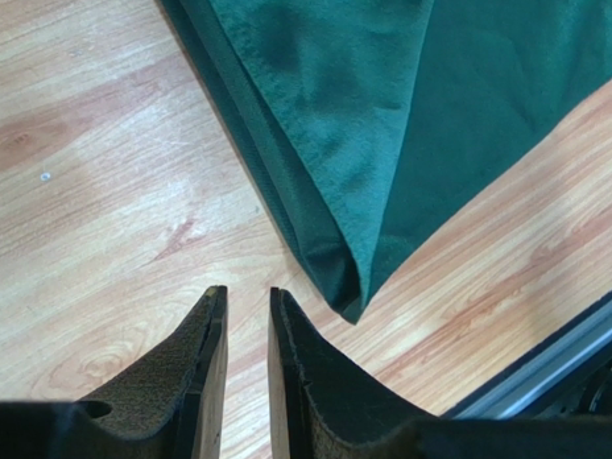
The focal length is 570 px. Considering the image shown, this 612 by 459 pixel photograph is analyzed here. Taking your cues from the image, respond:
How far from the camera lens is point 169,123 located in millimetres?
217

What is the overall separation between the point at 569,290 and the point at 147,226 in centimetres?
31.2

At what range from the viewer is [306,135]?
25.2 cm

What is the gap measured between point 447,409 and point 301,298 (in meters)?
0.16

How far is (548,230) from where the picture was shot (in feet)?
1.23

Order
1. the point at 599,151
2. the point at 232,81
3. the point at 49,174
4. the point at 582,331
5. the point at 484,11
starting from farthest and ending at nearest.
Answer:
1. the point at 582,331
2. the point at 599,151
3. the point at 484,11
4. the point at 232,81
5. the point at 49,174

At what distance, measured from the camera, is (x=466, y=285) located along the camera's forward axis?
349 mm

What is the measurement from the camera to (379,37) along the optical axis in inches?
10.11

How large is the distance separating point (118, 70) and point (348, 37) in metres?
0.10

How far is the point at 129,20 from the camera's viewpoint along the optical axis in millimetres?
197

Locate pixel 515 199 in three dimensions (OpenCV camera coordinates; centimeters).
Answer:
(12.1, -1.7, 34.6)

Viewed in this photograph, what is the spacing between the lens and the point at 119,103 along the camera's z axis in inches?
8.04

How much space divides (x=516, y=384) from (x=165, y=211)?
302 mm

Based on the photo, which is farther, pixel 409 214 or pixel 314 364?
pixel 409 214

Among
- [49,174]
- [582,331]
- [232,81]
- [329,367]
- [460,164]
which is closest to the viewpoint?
[329,367]

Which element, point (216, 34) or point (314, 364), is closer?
point (314, 364)

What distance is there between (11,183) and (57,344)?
0.228 ft

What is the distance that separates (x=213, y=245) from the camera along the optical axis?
0.24 meters

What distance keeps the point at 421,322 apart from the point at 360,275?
0.258 feet

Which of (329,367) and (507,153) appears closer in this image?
(329,367)

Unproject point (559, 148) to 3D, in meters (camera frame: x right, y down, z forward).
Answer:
(0.150, -0.048, 0.353)

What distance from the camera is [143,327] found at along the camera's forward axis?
9.43 inches

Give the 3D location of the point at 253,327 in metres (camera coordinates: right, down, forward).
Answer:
(-0.026, 0.047, 0.272)
